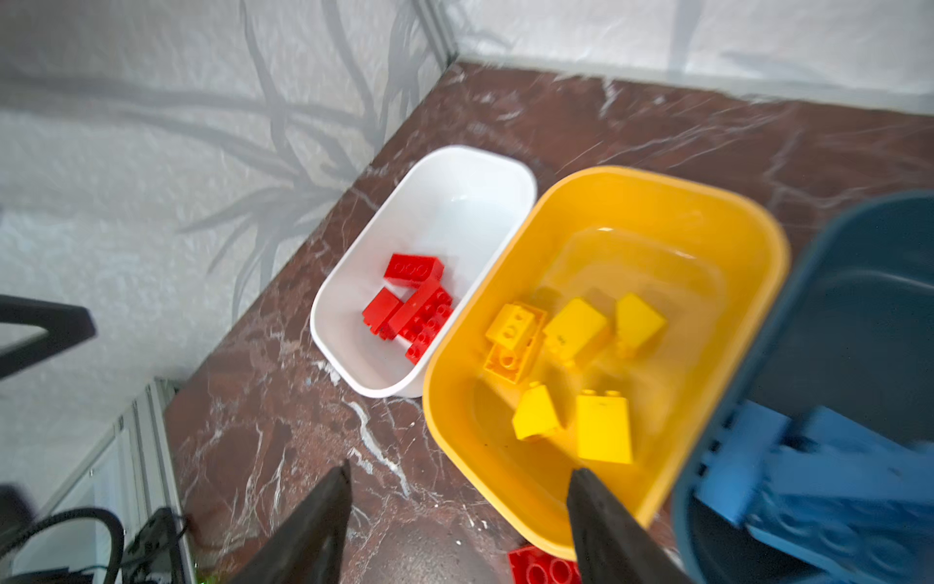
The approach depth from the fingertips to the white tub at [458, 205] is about 0.349m.
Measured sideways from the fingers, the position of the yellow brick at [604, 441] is 0.102m to the right.
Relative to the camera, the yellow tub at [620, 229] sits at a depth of 0.302m.
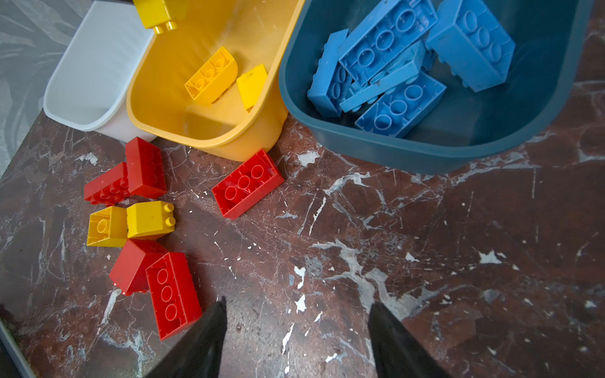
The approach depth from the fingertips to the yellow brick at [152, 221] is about 0.127m.
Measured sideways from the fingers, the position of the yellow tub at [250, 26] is 0.052m to the left.
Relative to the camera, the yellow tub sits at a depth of 0.277m.
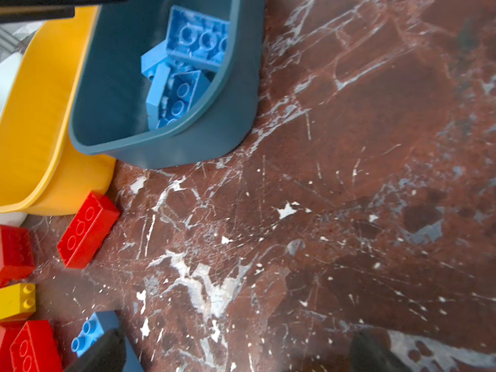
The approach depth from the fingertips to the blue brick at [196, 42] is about 0.168m.
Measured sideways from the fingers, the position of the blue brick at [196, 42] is 0.026m to the left.
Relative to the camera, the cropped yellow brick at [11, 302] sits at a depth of 0.275m.
